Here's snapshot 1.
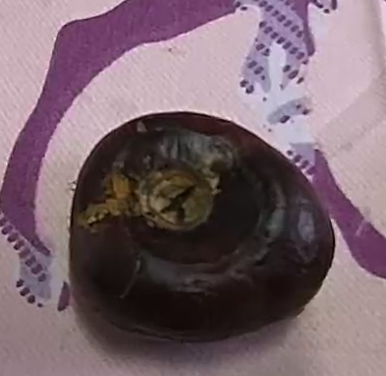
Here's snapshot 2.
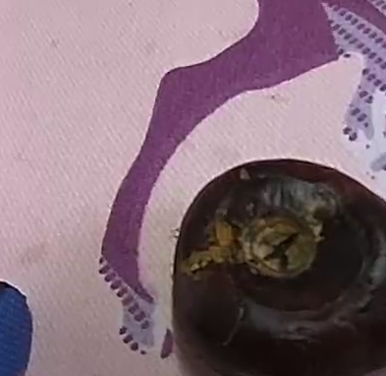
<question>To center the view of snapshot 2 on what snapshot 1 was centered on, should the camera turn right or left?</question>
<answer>right</answer>
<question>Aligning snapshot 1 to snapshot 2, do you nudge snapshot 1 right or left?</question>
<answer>right</answer>
